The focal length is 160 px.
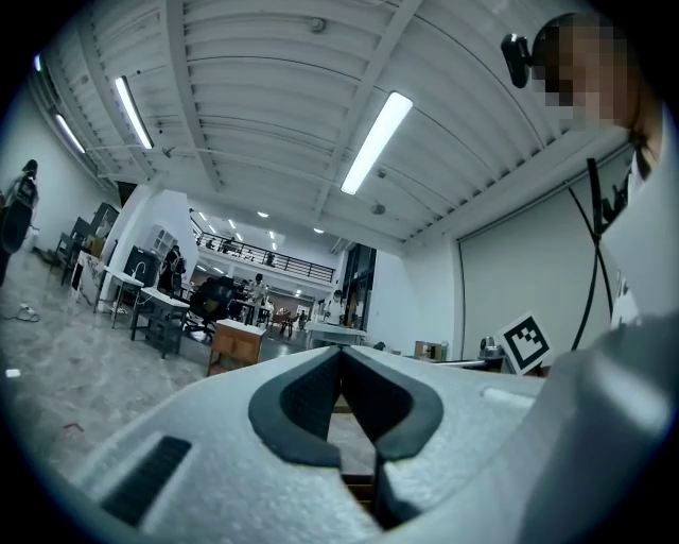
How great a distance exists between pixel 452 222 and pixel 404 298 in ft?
5.117

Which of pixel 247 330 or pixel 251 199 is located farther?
pixel 251 199

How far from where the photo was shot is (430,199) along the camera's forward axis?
1985 mm

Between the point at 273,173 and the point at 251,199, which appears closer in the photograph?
the point at 273,173

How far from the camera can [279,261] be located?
5.096 meters

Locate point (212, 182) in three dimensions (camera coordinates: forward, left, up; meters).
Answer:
(2.052, 2.067, 1.380)

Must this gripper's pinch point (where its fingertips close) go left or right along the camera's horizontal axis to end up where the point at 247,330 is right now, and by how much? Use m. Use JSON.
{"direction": "left", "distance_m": 1.129}

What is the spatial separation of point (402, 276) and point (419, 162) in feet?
7.062

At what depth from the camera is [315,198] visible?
245.0 cm

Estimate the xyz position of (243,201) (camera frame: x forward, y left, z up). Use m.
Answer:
(2.427, 1.643, 1.121)

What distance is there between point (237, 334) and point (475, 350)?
2960 mm

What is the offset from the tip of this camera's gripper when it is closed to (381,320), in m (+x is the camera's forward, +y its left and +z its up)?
(3.270, -0.951, -1.157)

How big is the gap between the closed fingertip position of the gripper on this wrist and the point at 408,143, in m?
1.960

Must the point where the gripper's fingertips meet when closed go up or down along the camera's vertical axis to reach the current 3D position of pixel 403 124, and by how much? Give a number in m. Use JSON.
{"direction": "up", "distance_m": 1.412}

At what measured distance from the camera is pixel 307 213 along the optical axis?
8.785 ft

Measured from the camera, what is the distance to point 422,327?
7.305 feet

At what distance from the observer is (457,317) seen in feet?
5.815

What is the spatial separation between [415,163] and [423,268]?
1703 mm

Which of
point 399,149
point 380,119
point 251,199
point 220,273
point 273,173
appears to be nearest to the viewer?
point 380,119

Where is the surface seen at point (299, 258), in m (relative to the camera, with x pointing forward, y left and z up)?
(5.251, 1.290, 0.243)

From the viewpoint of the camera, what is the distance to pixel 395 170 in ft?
5.610

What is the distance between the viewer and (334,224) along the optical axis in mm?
2816

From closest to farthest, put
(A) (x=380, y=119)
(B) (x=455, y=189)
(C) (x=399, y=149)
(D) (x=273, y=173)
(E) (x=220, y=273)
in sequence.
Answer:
(A) (x=380, y=119) → (C) (x=399, y=149) → (B) (x=455, y=189) → (D) (x=273, y=173) → (E) (x=220, y=273)

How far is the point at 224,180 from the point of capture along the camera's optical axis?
222.6 cm

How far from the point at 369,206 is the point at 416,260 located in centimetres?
133.2

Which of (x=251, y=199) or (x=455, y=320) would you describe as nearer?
(x=455, y=320)

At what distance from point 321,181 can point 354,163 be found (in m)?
0.628
